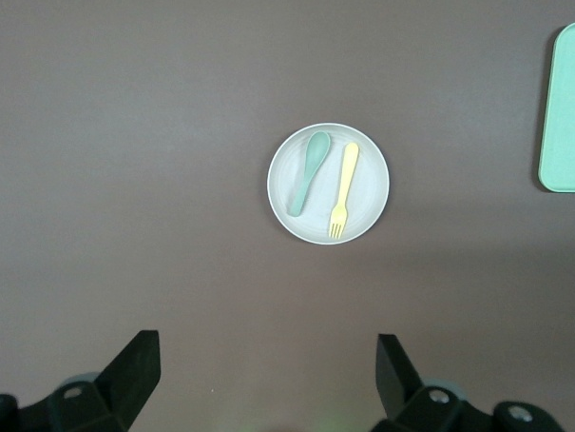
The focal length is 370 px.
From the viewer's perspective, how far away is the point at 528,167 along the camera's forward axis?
61.1 centimetres

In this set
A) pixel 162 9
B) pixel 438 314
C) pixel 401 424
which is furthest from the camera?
pixel 438 314

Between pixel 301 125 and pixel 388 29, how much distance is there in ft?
0.675

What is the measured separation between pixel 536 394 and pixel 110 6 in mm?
1005

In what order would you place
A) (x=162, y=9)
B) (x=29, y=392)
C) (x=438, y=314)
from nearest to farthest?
(x=162, y=9) → (x=438, y=314) → (x=29, y=392)

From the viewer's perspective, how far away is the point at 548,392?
662mm

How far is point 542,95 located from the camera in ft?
1.948

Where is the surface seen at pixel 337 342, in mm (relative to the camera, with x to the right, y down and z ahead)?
(91, 229, 667)

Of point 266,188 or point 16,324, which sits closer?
point 266,188

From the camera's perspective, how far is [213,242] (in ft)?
2.139

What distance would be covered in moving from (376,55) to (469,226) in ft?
1.077

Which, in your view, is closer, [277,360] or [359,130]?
[359,130]

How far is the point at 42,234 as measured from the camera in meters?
0.662

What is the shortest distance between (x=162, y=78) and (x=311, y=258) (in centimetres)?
39.6

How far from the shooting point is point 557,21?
57.7 centimetres

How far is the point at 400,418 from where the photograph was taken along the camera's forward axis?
99 mm

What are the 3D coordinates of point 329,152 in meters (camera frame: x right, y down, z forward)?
(0.070, -0.106, 0.621)

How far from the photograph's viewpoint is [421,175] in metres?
0.621

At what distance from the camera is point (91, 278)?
670 millimetres

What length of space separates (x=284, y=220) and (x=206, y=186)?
0.147 m

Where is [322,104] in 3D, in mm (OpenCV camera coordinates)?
(59, -186, 612)

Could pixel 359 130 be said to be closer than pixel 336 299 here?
Yes

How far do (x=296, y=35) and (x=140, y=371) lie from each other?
58.6 cm
